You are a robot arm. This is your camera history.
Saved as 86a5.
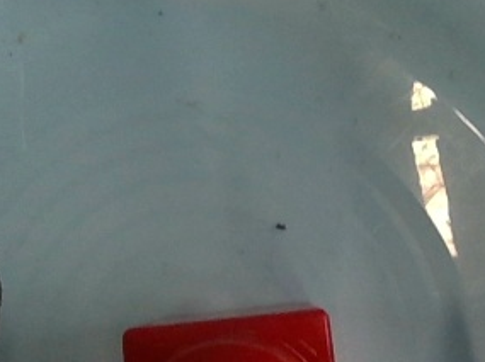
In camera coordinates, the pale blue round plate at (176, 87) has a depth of 14 cm.
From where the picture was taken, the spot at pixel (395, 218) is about 14 cm away.
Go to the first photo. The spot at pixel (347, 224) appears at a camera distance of 14 cm.
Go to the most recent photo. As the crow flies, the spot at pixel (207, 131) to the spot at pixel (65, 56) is 4 cm.
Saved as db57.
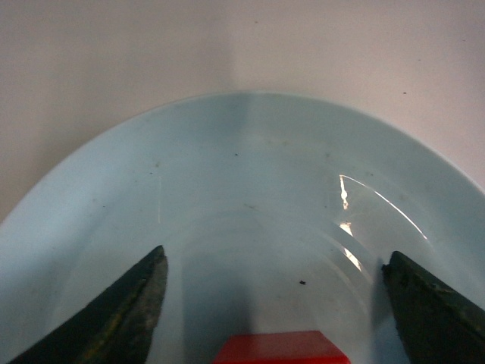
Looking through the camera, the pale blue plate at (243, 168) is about 12 cm away.
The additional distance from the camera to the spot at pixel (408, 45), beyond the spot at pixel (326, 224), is 3 cm.
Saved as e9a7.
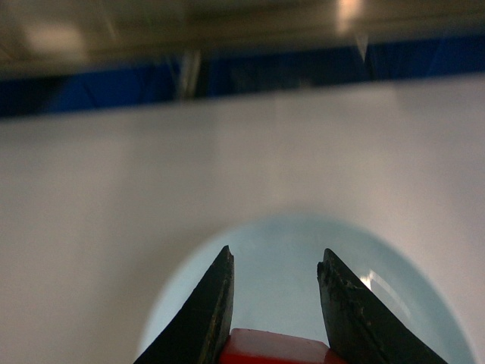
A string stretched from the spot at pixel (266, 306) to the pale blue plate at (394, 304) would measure 8 cm.
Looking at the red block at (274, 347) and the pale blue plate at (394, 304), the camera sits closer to the red block.
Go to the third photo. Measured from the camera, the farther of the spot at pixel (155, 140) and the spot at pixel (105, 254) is the spot at pixel (155, 140).
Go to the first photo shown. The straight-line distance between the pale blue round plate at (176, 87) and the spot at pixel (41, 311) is 5 cm.
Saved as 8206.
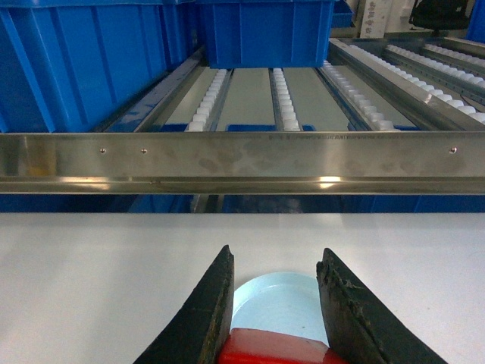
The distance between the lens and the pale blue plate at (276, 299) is 40 cm.
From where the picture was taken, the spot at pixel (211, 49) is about 79 cm away.
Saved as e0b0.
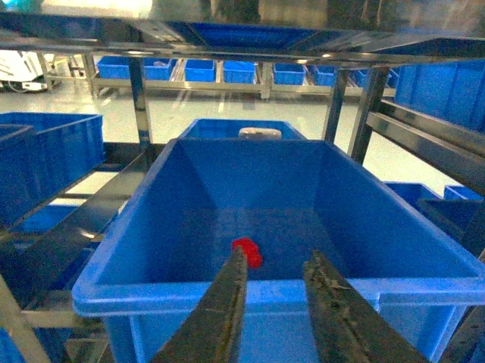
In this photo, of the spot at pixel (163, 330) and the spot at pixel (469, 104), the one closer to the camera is the spot at pixel (163, 330).
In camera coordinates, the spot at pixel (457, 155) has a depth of 60 cm.
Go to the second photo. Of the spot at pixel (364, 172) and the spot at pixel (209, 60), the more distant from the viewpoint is the spot at pixel (209, 60).
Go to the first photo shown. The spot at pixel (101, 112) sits 14 cm from the camera.
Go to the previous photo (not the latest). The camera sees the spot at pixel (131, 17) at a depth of 56 cm.
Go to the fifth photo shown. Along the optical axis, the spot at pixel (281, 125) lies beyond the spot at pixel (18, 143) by 44 cm.
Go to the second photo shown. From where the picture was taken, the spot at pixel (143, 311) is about 8 cm away.
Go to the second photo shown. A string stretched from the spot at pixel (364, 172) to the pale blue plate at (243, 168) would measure 4 cm.
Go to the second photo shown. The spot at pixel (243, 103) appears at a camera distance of 11 cm.
